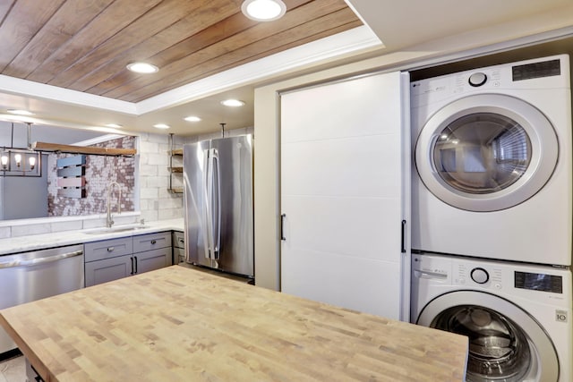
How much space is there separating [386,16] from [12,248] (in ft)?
10.1

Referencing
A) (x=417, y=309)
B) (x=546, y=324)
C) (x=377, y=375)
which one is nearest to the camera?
(x=377, y=375)

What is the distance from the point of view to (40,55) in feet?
6.04

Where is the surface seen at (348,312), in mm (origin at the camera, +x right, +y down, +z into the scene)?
(233, 456, 1094)

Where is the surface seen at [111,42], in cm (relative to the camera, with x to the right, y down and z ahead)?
(-101, -86, 169)

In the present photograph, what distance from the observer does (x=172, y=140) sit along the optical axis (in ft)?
13.9

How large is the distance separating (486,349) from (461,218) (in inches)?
28.8

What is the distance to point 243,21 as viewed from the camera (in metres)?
1.49

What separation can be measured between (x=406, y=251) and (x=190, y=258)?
2.12 meters

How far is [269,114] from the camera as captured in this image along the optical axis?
83.3 inches

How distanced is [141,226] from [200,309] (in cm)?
295

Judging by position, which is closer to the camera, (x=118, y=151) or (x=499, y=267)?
(x=499, y=267)

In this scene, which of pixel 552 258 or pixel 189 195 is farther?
pixel 189 195

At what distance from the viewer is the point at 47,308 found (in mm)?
1160

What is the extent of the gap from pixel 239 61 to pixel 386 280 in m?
1.71

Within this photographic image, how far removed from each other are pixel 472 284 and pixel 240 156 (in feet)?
6.09

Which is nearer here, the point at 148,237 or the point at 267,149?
the point at 267,149

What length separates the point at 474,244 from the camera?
1.51 m

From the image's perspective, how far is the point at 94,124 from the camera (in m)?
3.46

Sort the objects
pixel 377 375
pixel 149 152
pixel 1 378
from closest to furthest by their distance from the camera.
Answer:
pixel 377 375 → pixel 1 378 → pixel 149 152

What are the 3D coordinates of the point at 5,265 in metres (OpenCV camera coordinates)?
(-2.20, 0.58, 2.29)

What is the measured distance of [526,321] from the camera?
1.37m

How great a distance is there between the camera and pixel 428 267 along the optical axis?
1631 mm
